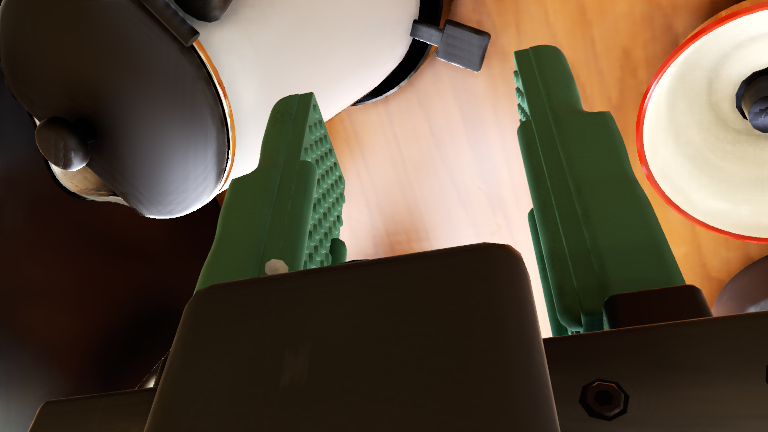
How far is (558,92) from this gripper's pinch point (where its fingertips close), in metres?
0.04

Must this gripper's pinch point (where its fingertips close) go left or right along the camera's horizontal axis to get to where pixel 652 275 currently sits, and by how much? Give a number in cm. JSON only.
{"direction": "right", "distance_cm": 2.7}

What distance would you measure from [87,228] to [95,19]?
0.28 meters

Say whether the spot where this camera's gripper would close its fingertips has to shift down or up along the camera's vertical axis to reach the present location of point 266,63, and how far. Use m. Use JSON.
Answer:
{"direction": "up", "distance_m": 0.044}

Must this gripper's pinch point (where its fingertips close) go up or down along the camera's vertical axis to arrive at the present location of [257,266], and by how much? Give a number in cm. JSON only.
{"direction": "down", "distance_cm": 3.1}

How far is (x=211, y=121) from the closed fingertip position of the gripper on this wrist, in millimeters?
135

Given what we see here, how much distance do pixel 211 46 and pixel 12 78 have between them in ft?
0.34

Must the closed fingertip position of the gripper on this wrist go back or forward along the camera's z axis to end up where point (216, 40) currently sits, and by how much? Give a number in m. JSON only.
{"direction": "forward", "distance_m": 0.107}

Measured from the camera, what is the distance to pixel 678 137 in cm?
39.1

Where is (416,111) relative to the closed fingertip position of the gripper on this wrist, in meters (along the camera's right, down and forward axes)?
(0.015, -0.054, 0.325)

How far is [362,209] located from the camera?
1.823 feet

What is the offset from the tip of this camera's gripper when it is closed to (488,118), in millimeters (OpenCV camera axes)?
(65, -46, 306)

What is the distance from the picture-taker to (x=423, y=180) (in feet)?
1.69

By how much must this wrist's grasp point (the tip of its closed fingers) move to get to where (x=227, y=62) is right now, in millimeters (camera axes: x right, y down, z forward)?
(-73, -40, 110)

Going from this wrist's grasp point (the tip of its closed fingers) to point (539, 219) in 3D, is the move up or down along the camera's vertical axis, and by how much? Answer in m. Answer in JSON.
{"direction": "down", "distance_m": 0.023}

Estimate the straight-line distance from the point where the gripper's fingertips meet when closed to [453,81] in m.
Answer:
0.31

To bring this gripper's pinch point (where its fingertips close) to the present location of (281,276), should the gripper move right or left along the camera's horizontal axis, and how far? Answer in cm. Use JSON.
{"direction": "left", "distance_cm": 1.8}

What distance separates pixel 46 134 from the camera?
0.27m

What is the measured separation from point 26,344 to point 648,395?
1.557ft

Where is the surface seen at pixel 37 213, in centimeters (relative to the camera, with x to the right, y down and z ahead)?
(-24.3, -0.2, 46.0)
